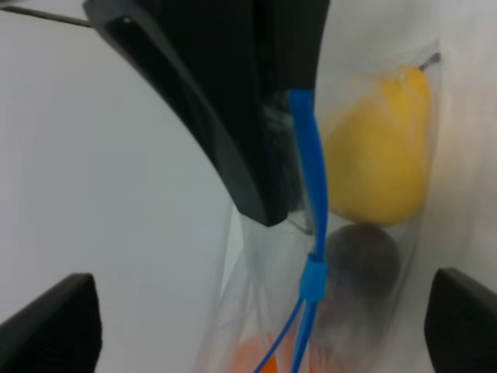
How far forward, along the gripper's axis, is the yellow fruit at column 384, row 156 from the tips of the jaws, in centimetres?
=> about 9.9cm
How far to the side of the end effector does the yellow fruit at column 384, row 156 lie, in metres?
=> right by 0.057m
